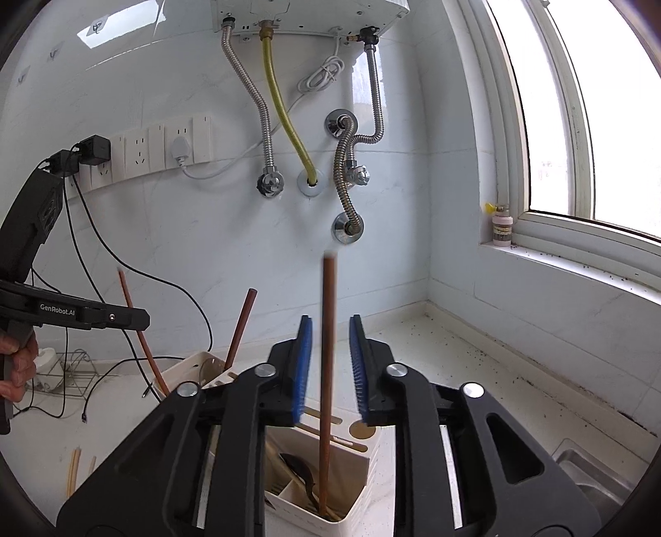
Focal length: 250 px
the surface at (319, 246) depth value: 49.5cm.
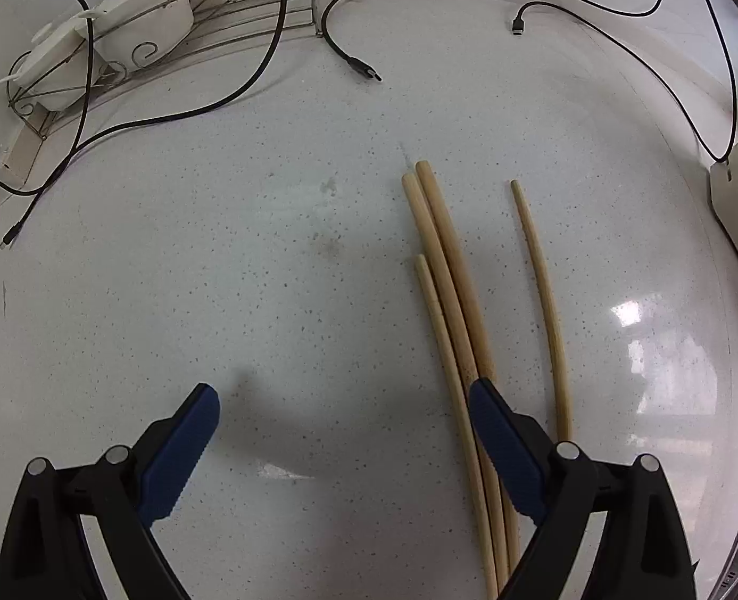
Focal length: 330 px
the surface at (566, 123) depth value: 16.7cm.
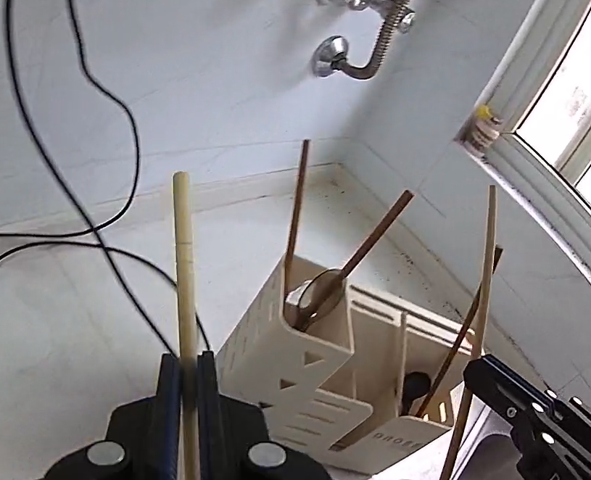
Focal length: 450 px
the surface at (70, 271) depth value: 42.8cm.
